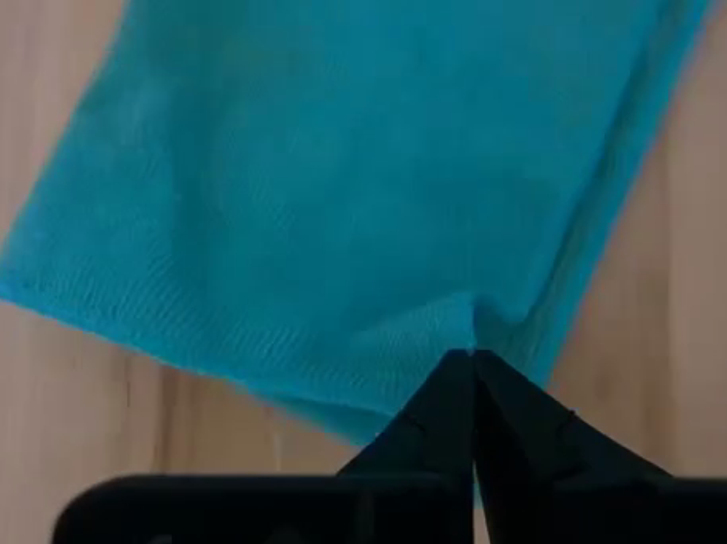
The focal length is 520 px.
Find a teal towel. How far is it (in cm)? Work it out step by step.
Position in the image: (325, 201)
Edges: (112, 51), (600, 249)
Size in pixels = √((600 - 112)² + (249 - 51)²) = 527 px
Actual size ≈ 14.7 cm
Distance from the camera = focal length · actual size / size in pixels = 520 · 14.7 / 527 = 14.5 cm
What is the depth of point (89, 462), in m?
0.142
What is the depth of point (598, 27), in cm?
14.0
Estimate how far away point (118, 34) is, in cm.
14.5
